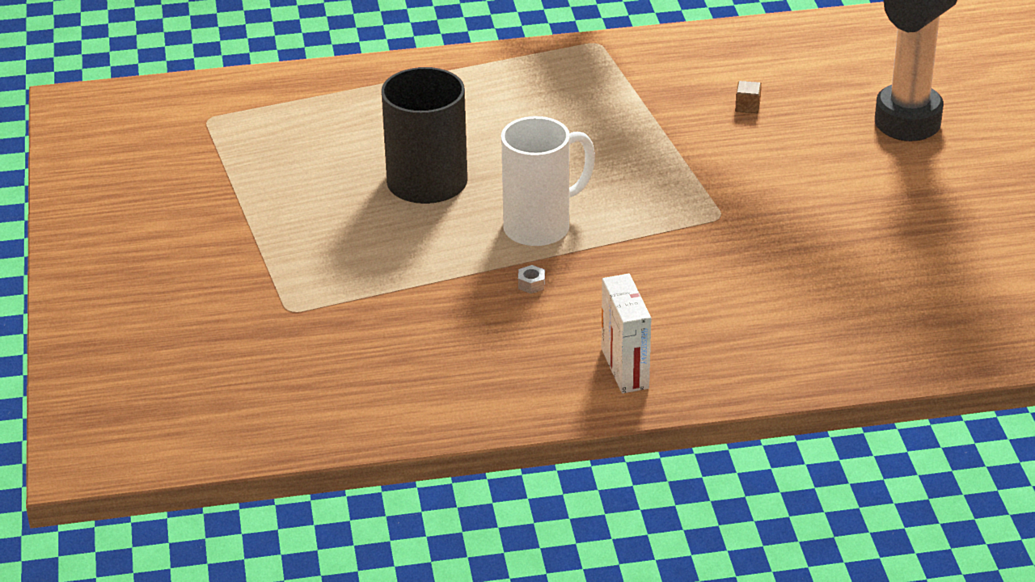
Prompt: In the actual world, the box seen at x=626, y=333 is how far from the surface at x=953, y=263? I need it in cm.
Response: about 40 cm

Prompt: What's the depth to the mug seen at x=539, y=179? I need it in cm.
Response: about 227 cm

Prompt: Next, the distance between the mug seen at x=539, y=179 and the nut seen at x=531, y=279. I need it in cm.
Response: about 10 cm

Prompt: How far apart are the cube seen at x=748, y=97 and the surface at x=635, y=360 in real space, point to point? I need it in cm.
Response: about 49 cm

